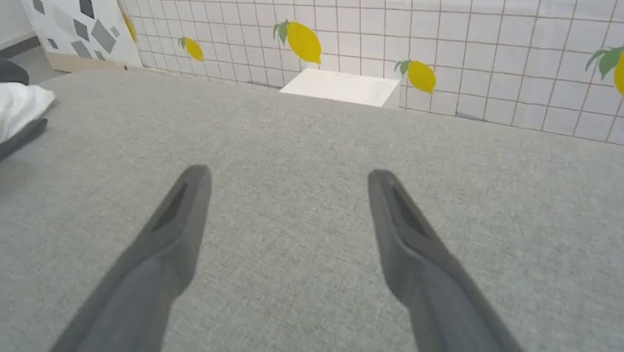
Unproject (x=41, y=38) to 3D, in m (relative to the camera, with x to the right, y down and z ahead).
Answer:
(-0.996, -0.503, 1.335)

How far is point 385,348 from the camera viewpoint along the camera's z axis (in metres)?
0.15

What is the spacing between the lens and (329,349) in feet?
0.49

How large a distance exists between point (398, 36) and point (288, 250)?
0.67m

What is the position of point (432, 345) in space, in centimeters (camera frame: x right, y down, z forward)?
(2.0, 2.9, 7.2)

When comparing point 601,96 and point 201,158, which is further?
point 601,96

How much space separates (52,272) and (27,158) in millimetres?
143

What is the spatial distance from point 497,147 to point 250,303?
0.17 meters

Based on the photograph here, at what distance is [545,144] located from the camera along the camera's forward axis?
253 mm

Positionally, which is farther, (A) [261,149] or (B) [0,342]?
(A) [261,149]

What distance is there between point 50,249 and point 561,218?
0.25m

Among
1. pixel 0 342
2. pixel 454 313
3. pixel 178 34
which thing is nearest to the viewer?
pixel 454 313

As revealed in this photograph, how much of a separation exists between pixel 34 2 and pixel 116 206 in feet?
4.72

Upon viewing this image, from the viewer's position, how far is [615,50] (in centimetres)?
62.1

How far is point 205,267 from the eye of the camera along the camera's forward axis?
183 millimetres

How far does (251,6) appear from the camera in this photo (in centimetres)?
86.6

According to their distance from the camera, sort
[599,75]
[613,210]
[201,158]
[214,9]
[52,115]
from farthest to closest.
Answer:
[214,9] → [599,75] → [52,115] → [201,158] → [613,210]

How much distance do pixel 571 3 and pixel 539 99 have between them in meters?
0.17

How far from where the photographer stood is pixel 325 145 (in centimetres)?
26.2

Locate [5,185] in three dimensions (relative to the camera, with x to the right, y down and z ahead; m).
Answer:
(-0.208, 0.008, 0.251)

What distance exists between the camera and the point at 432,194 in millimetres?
215

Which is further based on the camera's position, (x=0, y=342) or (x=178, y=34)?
(x=178, y=34)

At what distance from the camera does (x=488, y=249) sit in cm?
18.3
